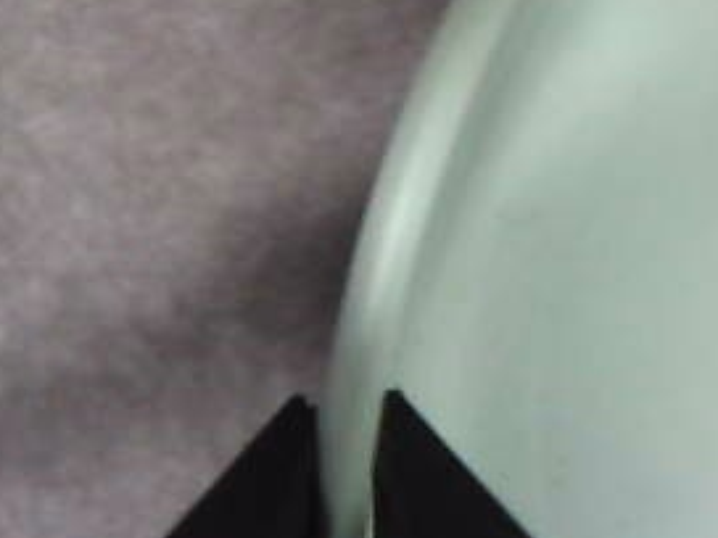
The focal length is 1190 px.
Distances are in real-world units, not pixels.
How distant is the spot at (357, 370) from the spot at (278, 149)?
about 5 centimetres
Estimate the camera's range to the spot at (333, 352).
about 11 centimetres
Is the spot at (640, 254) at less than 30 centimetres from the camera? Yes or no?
yes
